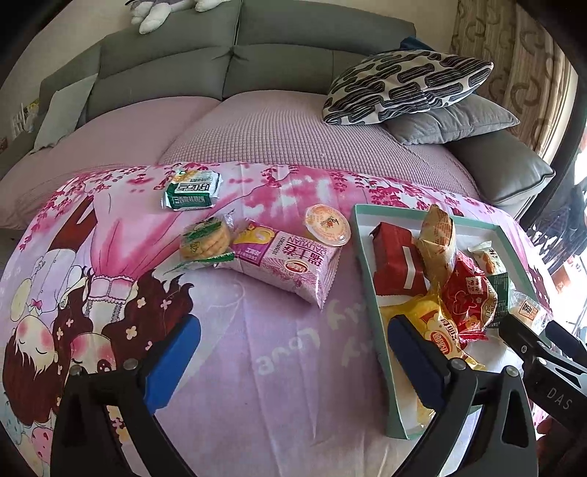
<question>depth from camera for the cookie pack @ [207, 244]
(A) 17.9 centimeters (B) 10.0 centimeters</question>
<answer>(A) 17.9 centimeters</answer>
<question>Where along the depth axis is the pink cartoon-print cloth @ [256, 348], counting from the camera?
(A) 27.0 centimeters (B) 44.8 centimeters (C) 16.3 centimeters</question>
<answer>(C) 16.3 centimeters</answer>
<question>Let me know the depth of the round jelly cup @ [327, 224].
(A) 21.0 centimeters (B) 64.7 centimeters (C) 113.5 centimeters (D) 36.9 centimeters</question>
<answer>(A) 21.0 centimeters</answer>
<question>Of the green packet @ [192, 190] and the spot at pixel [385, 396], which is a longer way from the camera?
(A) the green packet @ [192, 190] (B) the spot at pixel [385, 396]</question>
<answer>(A) the green packet @ [192, 190]</answer>
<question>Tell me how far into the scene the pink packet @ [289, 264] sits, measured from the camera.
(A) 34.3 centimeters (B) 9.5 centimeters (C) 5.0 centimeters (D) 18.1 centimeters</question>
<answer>(D) 18.1 centimeters</answer>
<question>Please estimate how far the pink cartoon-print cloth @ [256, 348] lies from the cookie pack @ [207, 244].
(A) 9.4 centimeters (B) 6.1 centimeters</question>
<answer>(A) 9.4 centimeters</answer>
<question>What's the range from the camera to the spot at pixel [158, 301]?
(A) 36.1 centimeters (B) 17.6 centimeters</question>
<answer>(B) 17.6 centimeters</answer>
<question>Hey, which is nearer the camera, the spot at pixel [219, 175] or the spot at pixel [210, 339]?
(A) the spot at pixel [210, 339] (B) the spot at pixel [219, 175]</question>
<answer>(A) the spot at pixel [210, 339]</answer>
